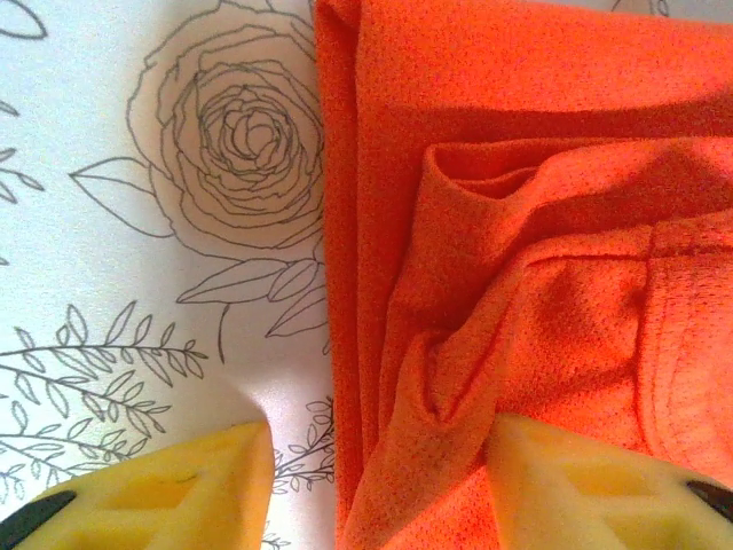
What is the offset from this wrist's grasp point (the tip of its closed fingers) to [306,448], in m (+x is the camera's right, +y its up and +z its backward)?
(-0.016, -0.004, -0.004)

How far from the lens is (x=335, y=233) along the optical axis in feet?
0.266

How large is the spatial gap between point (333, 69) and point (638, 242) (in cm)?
6.6

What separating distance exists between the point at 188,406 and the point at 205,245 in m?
0.032

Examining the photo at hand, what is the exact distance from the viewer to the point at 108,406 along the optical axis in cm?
7.9

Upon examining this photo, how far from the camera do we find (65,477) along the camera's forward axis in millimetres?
80

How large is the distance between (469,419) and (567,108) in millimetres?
61

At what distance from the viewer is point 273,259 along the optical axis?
8.1cm

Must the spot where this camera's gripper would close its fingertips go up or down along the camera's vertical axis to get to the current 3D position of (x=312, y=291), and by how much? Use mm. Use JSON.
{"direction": "up", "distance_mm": 31}

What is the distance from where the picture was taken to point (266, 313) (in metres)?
0.084

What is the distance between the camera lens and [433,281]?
3.15 inches

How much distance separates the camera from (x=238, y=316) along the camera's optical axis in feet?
0.270

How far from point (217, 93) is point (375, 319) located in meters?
0.047

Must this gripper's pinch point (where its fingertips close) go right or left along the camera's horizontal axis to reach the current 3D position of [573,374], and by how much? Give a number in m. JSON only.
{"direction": "right", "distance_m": 0.040}

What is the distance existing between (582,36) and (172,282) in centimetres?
8.5

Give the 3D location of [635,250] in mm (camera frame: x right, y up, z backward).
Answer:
(52, 5, -87)

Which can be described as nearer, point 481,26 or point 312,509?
point 481,26

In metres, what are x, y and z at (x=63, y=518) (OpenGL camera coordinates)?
(-0.041, -0.032, -0.058)

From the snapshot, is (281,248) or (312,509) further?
(312,509)

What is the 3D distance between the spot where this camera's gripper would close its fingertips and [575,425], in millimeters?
42

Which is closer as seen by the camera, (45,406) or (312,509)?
(45,406)

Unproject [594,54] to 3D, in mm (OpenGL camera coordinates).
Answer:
(42, 41, -82)

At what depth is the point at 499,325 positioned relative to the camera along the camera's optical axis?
0.256 ft

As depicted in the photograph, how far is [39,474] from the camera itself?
0.078 m

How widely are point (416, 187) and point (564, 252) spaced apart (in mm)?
31
